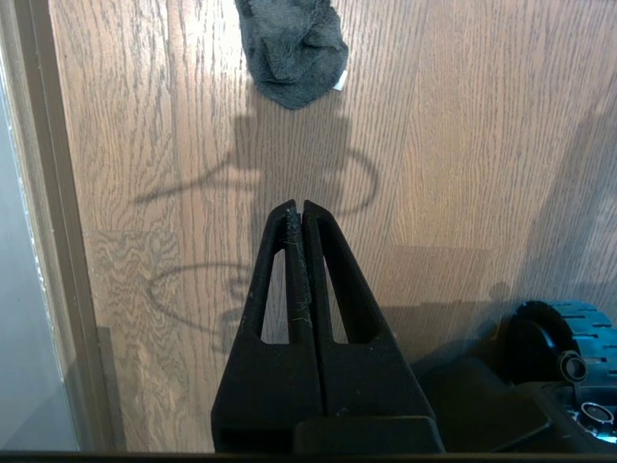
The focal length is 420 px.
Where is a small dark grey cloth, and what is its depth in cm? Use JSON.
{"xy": [296, 50], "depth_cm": 39.6}
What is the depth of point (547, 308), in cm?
47.7
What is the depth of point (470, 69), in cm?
42.7
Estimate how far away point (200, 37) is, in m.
0.418
